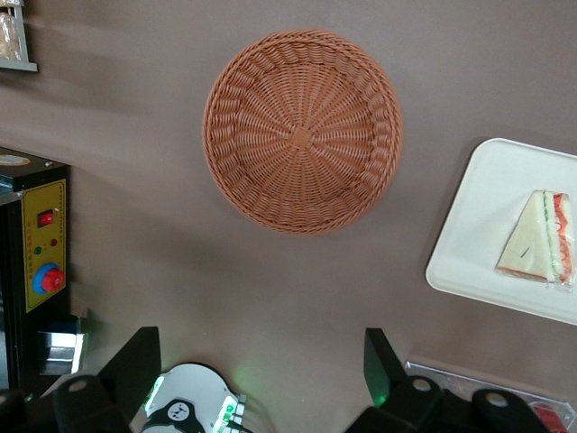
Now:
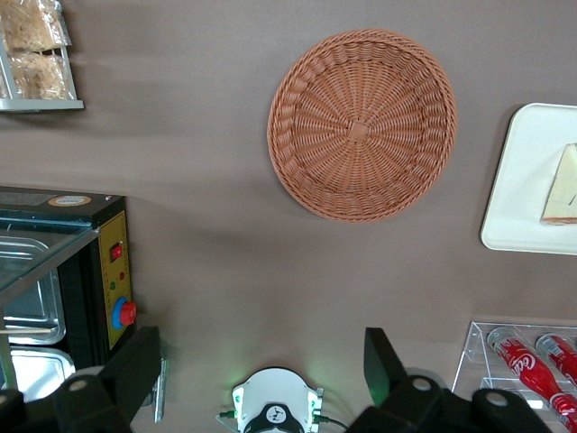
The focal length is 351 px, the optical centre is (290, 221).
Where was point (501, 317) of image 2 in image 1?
[440, 364]
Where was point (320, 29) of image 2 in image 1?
[275, 24]
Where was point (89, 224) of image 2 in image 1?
[10, 185]
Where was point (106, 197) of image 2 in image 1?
[48, 162]
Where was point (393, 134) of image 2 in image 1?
[338, 147]
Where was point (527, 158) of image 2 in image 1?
[487, 197]
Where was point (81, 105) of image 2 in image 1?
[35, 69]
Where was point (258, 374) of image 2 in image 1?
[180, 367]
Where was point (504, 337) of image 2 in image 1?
hidden
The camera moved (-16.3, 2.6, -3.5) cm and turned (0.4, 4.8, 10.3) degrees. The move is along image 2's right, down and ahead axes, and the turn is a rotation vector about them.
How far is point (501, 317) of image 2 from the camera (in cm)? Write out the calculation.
Match in image 1: (440, 364)
Lens distortion: small
Without the rotation = (440, 364) rotated by (-0.4, -4.8, -10.3) degrees = (429, 336)
Shift in x = 429 - 501 = -72 px
Pixels from centre = 429 - 290 = 139 px
Depth = (focal length * move right - pixels from centre * move ahead) / shift = (351 * (-16.3) - 139 * (-3.5)) / (-72) = (-5721.3 - (-486.5)) / (-72) = -5234.8 / (-72) = 72.7 cm
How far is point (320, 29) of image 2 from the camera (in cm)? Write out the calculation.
Match in image 1: (275, 24)
Lens distortion: small
Without the rotation = (275, 24) rotated by (-0.4, -4.8, -10.3) degrees = (210, 34)
Shift in x = 210 - 320 = -110 px
Pixels from centre = 210 - 290 = -80 px
Depth = (focal length * move right - pixels from centre * move ahead) / shift = (351 * (-16.3) - (-80) * (-3.5)) / (-110) = (-5721.3 - 280) / (-110) = -6001.3 / (-110) = 54.6 cm
